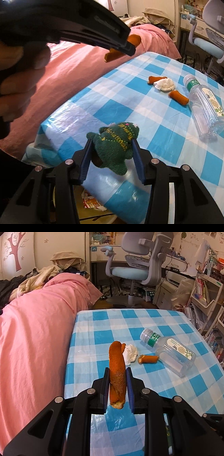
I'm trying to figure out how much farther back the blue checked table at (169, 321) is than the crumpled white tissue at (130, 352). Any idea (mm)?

121 millimetres.

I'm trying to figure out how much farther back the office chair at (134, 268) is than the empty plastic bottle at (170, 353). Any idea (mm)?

360 millimetres.

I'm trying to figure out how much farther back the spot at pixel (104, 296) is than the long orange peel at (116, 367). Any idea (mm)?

1262 millimetres.

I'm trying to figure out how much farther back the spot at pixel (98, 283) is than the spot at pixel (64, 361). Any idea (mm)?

1192 millimetres.

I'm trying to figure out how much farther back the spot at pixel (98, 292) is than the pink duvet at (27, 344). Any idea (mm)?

505 millimetres.

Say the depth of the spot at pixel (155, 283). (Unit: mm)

569 millimetres.

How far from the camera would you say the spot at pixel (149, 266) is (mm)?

502 millimetres.

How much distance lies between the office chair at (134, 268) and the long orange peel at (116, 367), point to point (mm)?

737 millimetres.

